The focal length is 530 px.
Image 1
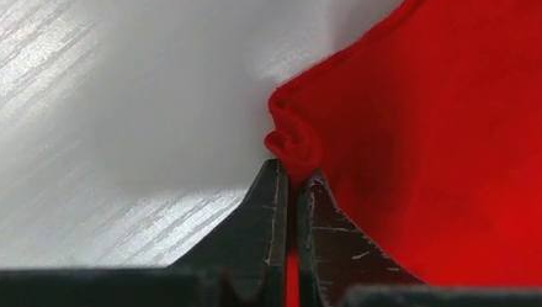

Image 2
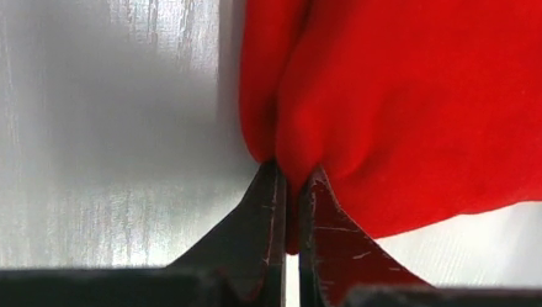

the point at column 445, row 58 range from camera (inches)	5.7
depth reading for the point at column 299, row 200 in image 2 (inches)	4.7
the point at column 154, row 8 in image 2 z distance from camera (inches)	4.2
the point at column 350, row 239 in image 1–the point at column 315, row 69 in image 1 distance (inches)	2.4
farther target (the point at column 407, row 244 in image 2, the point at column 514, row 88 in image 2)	point at column 407, row 244 in image 2
